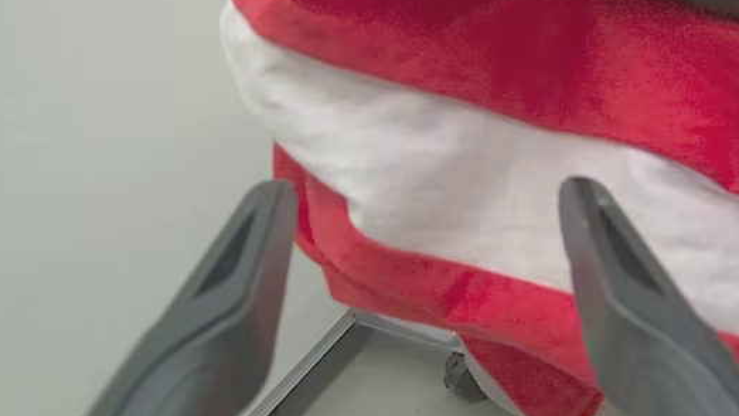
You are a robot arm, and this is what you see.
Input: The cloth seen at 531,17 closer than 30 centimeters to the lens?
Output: Yes
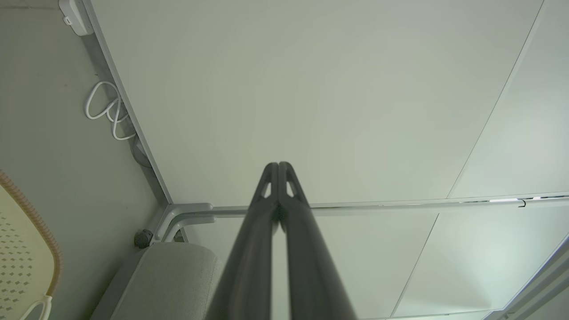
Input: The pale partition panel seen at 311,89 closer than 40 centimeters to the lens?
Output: No
